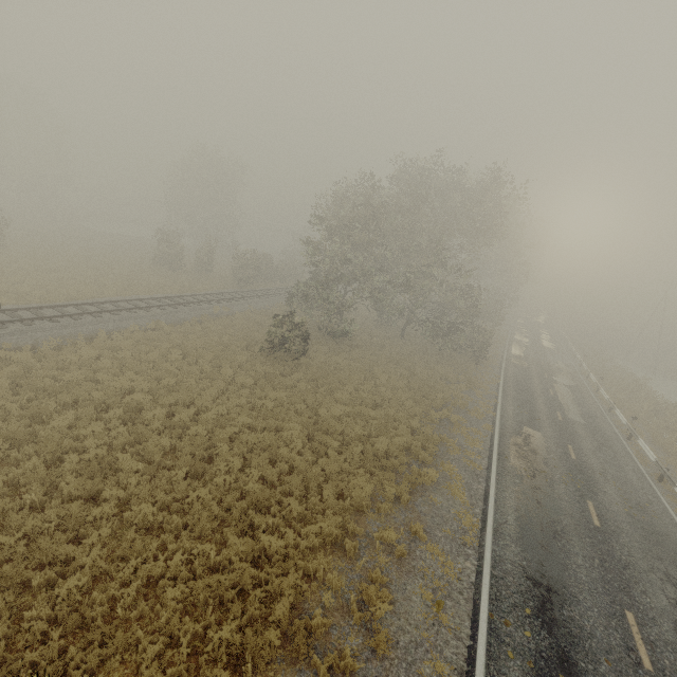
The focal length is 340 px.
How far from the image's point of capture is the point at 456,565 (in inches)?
380

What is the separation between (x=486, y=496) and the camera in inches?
502

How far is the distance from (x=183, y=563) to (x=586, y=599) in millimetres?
10723

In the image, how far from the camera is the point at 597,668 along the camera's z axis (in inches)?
300

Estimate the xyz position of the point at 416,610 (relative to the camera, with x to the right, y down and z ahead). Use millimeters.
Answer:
(1877, 6576, 8172)

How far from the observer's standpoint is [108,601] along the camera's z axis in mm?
7047

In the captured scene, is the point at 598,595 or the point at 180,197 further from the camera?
the point at 180,197

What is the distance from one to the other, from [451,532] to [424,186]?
21795 mm

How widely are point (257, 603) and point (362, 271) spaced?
64.9 ft

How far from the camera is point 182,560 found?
310 inches

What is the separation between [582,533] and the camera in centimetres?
1175

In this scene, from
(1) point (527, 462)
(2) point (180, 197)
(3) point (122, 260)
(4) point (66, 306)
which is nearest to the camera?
(1) point (527, 462)

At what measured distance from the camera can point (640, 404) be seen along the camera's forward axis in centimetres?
2909

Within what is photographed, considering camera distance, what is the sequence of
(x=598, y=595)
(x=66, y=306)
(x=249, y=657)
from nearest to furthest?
1. (x=249, y=657)
2. (x=598, y=595)
3. (x=66, y=306)

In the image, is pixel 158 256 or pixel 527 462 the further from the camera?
pixel 158 256

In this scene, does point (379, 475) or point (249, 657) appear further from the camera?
point (379, 475)
